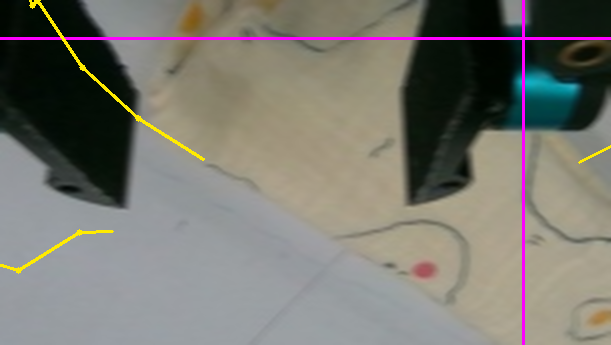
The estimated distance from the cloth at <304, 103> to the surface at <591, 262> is 127 mm.
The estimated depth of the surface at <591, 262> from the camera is 202 mm.
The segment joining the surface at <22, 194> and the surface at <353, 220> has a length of 97 mm.
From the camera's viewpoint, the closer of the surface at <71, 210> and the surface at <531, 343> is the surface at <71, 210>.
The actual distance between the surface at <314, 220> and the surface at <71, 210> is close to 73 mm.
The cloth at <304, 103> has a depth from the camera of 151 mm.
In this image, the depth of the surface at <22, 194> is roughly 167 mm.
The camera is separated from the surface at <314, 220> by 173 mm.
